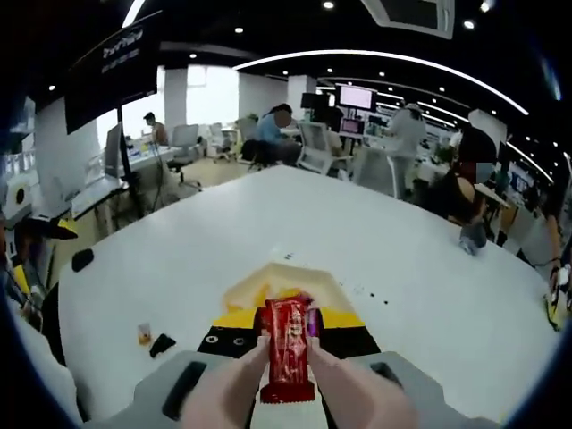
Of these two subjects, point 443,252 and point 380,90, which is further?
point 380,90

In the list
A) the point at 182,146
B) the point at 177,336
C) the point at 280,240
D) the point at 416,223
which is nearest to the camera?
the point at 177,336

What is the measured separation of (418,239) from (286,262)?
42.7 centimetres

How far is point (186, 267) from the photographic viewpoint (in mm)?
361

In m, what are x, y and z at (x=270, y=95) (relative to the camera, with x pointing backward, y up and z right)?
(-5.285, 4.210, -0.636)

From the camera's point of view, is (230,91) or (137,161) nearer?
(137,161)

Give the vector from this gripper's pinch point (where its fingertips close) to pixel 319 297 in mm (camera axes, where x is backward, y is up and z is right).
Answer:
(-190, -81, 43)

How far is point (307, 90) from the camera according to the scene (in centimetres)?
498.6

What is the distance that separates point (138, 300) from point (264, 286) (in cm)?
26.7

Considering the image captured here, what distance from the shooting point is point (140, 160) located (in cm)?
140.7

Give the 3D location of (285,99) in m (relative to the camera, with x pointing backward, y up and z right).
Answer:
(-5.808, 4.382, -0.139)

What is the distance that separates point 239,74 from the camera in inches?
166.59

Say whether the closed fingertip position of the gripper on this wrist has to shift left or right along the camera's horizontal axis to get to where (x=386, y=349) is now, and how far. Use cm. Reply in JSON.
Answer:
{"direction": "right", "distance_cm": 14.7}

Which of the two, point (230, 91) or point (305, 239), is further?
point (230, 91)

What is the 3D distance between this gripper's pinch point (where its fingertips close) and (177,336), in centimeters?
25.4

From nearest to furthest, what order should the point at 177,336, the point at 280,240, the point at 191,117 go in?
the point at 177,336 → the point at 280,240 → the point at 191,117

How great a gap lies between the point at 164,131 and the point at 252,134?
1.755m

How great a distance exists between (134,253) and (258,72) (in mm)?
6403

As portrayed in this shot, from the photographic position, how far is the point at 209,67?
3.487m

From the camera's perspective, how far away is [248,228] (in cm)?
50.7

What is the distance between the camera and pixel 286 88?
5.599 m

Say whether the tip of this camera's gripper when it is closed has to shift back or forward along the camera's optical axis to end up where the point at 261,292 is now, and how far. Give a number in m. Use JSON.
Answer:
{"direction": "forward", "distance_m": 0.190}

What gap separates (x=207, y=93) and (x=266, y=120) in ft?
10.905

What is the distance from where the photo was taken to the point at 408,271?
0.381 m

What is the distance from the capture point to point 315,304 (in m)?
0.304

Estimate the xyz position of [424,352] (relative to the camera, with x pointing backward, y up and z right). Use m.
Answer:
(-0.203, -0.227, 0.233)

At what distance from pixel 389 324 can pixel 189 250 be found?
0.456 metres
